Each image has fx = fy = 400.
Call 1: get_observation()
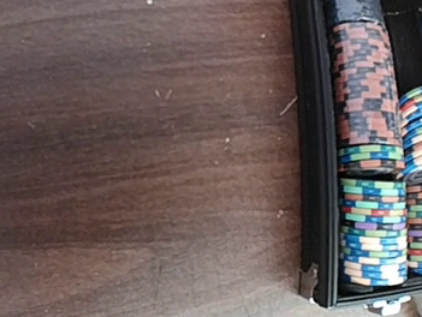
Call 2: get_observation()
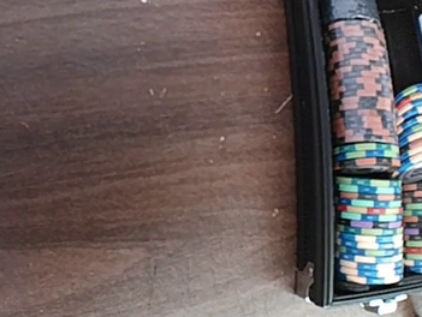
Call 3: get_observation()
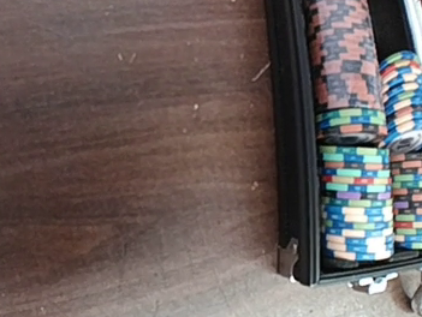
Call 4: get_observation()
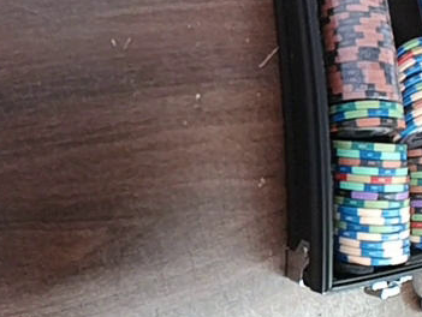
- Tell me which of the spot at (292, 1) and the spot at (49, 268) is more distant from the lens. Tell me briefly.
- It would be the spot at (292, 1).
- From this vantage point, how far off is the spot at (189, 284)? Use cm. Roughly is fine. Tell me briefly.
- Its depth is about 17 centimeters.
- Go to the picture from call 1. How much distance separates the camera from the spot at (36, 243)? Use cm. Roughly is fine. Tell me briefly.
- 18 centimeters from the camera.
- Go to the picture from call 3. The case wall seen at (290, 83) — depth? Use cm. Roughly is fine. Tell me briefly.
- That's 20 centimeters.
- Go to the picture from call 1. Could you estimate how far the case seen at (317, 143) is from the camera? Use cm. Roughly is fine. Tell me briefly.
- Roughly 21 centimeters.
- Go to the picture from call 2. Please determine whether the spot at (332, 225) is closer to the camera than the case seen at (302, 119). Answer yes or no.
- yes
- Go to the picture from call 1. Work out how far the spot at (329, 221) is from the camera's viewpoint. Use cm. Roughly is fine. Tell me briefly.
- Depth: 19 centimeters.
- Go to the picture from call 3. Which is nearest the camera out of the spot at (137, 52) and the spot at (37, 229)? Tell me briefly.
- Should be the spot at (37, 229).
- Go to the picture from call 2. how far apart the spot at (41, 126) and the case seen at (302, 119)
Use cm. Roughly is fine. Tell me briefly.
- Approximately 14 centimeters.
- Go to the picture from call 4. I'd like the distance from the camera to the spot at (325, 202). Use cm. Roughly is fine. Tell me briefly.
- Its depth is about 16 centimeters.
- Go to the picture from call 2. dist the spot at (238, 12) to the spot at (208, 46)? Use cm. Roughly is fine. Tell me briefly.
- approx 3 centimeters
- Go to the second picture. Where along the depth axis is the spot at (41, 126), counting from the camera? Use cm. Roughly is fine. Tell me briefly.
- Its depth is about 19 centimeters.
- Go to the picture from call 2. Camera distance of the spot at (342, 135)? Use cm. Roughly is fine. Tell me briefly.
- About 20 centimeters.
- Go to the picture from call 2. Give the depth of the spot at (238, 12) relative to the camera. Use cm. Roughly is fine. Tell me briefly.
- I'd estimate 23 centimeters.
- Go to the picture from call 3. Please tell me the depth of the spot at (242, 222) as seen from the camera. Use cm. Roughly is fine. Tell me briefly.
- Its depth is about 20 centimeters.
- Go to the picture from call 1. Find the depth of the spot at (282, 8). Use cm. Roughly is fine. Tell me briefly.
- 24 centimeters.
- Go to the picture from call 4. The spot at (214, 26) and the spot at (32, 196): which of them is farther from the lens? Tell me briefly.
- The spot at (214, 26) lies farther out.
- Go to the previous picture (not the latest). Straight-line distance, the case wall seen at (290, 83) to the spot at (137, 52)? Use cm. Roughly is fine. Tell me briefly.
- Just about 8 centimeters.
